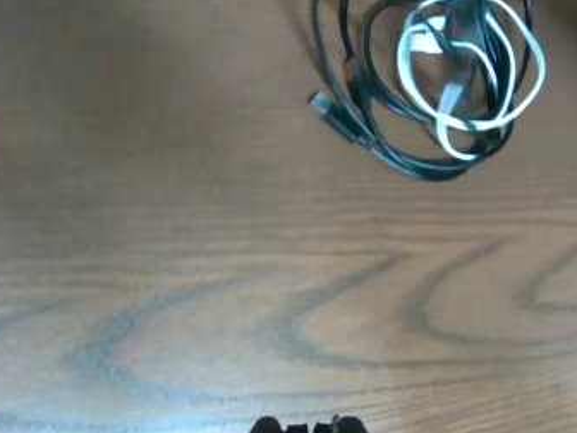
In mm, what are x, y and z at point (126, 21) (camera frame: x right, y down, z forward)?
(-98, -118, 349)

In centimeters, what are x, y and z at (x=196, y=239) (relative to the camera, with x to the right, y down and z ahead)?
(-5.5, 1.4, 34.1)

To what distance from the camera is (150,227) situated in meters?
0.33

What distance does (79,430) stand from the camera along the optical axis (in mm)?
304

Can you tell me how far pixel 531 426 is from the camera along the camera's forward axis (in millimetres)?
393

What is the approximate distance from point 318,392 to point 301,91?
19.7 centimetres

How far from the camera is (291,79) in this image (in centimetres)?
37.6

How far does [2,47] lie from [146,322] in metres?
0.17

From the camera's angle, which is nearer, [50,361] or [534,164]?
[50,361]

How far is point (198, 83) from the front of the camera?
0.36 meters

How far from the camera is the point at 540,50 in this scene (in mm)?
442

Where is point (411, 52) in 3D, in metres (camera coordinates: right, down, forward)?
(0.089, -0.118, 0.408)

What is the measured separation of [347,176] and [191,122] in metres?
0.11

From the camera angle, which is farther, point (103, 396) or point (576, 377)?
point (576, 377)

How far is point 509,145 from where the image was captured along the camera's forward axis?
42.4cm

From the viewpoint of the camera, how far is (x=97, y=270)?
12.62 inches

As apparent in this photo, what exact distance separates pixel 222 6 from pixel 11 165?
16.3cm

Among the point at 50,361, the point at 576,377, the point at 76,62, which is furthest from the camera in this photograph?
the point at 576,377

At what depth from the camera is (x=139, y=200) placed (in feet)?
1.10

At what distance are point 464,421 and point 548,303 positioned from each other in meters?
0.11

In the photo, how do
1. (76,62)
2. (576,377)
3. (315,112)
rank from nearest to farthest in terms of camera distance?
(76,62)
(315,112)
(576,377)

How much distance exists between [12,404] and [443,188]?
11.98 inches
